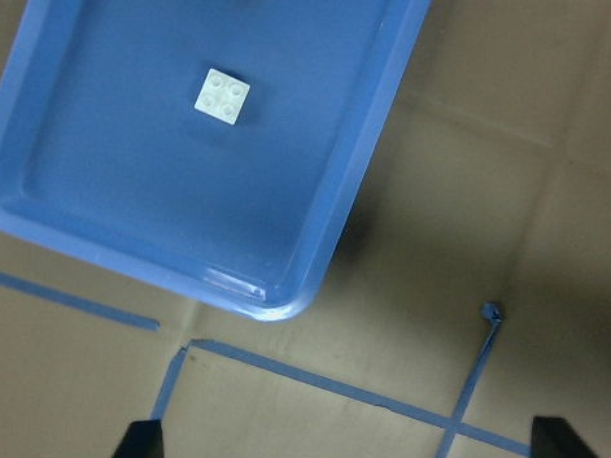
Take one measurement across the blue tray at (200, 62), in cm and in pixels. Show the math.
Physical span ≈ 25.1 cm
Endpoints: (28, 3), (382, 124)
Span in the image = √((382 - 28)² + (124 - 3)²) = 374 px
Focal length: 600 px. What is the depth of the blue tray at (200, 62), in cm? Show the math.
Depth = focal length × physical span / span in the image = 600 × 25.1 / 374 = 40.3 cm
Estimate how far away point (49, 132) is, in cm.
43.6
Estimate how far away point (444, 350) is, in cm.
49.2
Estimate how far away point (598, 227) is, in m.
0.493
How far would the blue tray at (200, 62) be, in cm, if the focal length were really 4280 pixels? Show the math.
Depth = focal length × physical span / span in the image = 4280 × 25.1 / 374 = 287.2 cm
